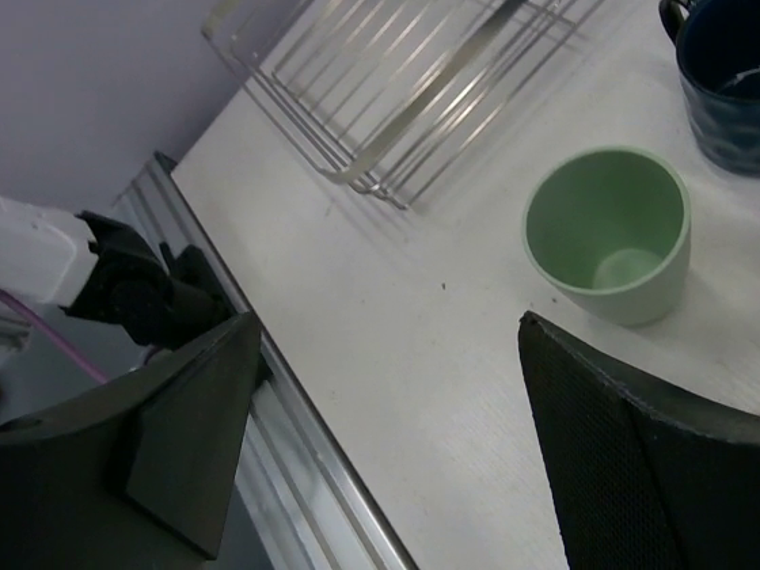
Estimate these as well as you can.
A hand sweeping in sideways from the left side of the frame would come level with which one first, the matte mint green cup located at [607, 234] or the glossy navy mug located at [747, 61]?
The matte mint green cup
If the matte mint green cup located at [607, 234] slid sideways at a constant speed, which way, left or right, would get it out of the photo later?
Left
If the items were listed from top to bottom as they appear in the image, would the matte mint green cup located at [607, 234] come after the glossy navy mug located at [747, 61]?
Yes
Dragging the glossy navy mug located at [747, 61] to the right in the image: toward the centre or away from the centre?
Away from the centre
